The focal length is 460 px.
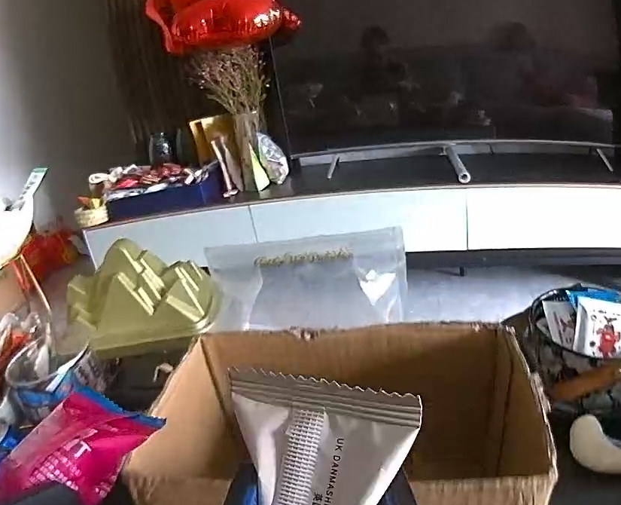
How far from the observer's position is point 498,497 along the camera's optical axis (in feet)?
0.567

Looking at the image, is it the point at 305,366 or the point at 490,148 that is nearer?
the point at 305,366

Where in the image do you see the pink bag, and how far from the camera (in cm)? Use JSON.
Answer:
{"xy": [64, 457], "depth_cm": 12.0}

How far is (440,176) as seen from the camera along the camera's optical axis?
1346 mm

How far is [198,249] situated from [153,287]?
3.338ft

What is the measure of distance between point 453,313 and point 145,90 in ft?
4.574

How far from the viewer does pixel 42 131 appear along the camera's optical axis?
2.594 m

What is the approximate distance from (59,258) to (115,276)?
236.9 centimetres

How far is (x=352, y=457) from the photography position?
9.4 centimetres

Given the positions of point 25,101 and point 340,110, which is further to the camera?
point 25,101

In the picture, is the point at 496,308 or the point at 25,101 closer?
the point at 496,308

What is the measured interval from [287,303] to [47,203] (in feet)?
8.946

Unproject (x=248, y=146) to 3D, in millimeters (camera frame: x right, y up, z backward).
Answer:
(-202, 351, -1489)

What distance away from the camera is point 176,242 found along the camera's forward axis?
147.2cm

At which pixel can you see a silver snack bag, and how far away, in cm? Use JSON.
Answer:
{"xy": [327, 472], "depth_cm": 9.5}

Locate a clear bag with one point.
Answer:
[312,276]

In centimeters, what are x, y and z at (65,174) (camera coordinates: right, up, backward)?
(-162.6, 59.4, -280.1)

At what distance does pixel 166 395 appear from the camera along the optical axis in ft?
0.939

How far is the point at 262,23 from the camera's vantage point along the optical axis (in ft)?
4.010

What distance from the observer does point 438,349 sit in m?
0.310
